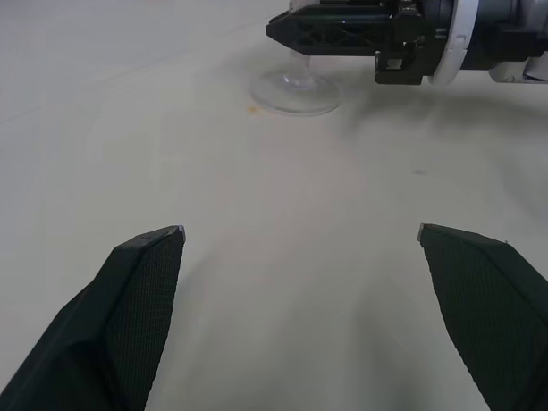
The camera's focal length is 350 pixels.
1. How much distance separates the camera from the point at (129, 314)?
Approximately 6.6 cm.
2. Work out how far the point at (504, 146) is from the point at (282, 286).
Approximately 18.5 cm.
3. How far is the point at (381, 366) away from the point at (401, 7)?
Approximately 17.8 cm.
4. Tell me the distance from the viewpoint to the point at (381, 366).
Approximately 12.4 cm.
